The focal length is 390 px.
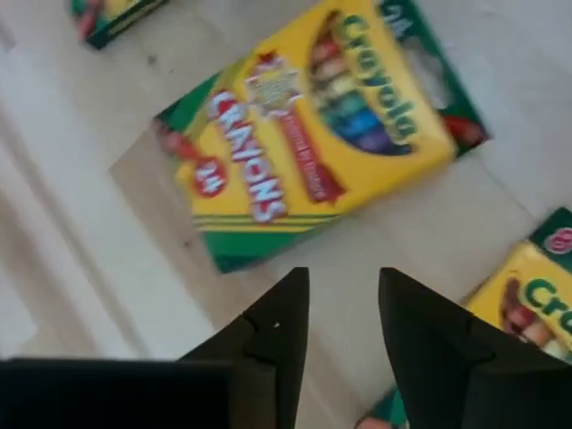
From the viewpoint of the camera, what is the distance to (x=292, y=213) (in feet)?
0.458

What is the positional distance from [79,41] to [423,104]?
18.6 centimetres

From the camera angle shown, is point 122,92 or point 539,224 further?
point 122,92

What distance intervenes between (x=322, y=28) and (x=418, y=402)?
12.2 cm

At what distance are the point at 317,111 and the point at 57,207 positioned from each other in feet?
0.514

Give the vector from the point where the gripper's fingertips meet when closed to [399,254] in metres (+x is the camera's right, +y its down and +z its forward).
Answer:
(0.029, -0.003, 0.044)

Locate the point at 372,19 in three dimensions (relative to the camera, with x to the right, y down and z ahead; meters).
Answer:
(0.030, -0.067, 0.131)

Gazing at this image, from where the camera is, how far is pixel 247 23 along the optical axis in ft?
0.586

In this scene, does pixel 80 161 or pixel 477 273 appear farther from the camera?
pixel 80 161

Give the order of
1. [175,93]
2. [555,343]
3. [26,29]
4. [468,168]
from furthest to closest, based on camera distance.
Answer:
[26,29]
[175,93]
[468,168]
[555,343]

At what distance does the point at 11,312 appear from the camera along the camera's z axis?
221 millimetres

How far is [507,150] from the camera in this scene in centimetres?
14.1

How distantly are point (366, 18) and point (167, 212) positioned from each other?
122mm

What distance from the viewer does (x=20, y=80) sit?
0.224 metres

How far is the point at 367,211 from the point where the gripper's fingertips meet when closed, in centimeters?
5.6

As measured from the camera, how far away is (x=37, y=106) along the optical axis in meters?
0.220

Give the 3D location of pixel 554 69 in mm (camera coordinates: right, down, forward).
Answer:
(99, -53, 136)

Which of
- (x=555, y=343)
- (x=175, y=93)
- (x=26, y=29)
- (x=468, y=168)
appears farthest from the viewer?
(x=26, y=29)

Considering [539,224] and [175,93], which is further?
[175,93]

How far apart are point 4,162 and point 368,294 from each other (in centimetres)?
21.5

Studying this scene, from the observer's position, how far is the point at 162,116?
159 mm

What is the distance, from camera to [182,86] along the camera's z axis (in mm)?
189

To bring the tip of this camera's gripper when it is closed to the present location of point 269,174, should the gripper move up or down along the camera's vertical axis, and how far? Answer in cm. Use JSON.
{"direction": "up", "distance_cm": 3.3}

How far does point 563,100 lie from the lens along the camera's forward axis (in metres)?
0.135

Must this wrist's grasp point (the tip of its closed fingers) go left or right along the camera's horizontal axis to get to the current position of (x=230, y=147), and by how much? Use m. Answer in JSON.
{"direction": "left", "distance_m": 0.037}

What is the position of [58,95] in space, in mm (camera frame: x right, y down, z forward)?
(-122, -64, 215)

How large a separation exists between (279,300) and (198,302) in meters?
0.110
